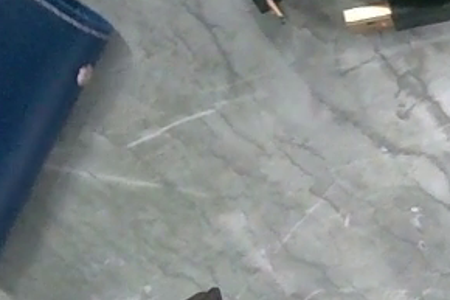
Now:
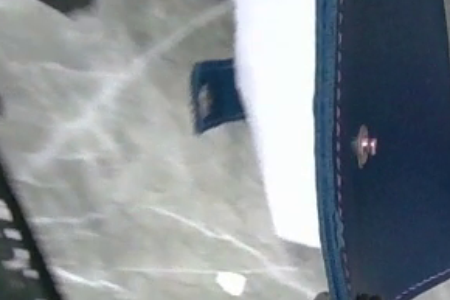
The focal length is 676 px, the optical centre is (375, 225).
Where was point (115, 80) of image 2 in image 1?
out of view
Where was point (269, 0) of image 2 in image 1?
out of view
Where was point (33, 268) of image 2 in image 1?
out of view
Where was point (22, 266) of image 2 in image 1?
out of view
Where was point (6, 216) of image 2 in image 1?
out of view
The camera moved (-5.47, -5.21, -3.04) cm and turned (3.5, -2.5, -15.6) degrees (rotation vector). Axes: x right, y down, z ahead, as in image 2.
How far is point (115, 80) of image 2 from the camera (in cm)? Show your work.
In image 1: out of view, so can't triangulate
Depth ≈ 25.3 cm
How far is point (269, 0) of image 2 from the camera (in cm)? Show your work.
In image 1: out of view, so can't triangulate
Depth ≈ 18.3 cm
